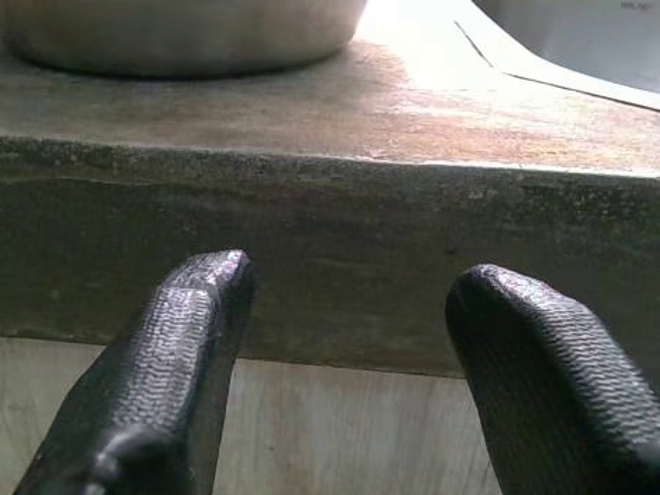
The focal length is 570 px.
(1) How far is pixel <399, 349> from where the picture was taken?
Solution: About 18.9 cm
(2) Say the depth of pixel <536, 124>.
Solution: About 18.5 cm
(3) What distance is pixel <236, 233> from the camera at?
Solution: About 16.8 cm
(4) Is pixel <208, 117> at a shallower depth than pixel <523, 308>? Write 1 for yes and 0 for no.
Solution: 0
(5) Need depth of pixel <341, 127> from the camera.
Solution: About 17.5 cm
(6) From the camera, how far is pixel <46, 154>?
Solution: About 15.9 cm
